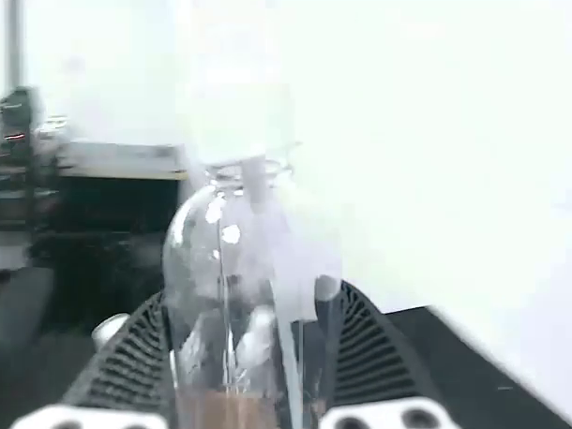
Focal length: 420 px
Operator: If I'm looking through this camera, how far away is pixel (118, 58), in inches? Round it. Say it as you would aloud.
Robot: Forty-five inches.
Operator: What's nearer the camera in this picture, pixel (213, 359) or pixel (368, 110)?
Robot: Pixel (213, 359).
Operator: Compute the depth of pixel (489, 251) in camera coordinates. [inches] Round it. Say it as you would aloud.
Robot: Twenty-two inches.
Operator: Which is closer to the camera if you compare pixel (332, 116) and pixel (564, 221)?
Robot: Pixel (564, 221).
Operator: How far do you reckon pixel (368, 110) is from pixel (391, 167), in inches? Round it. Say it as you would aloud.
Robot: Three inches.
Operator: Where along the depth axis is pixel (391, 167), counting from the camera, in inches? Round it. Say it as you would aloud.
Robot: Twenty-three inches.
